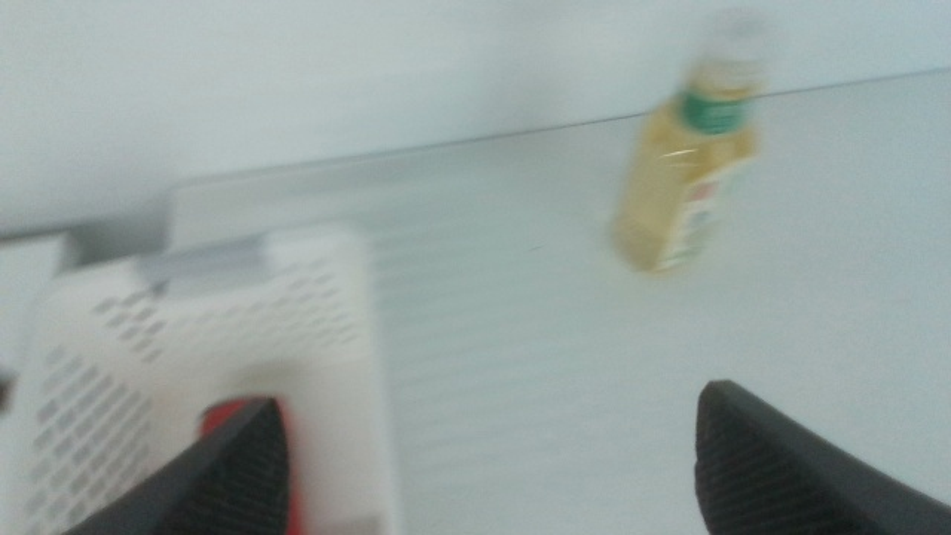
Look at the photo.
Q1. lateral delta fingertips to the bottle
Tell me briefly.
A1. Probably 125 millimetres to the right.

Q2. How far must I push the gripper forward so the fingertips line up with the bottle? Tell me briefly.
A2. That'd be 291 millimetres.

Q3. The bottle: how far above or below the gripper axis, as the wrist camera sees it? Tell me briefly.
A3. The bottle is 5 millimetres up.

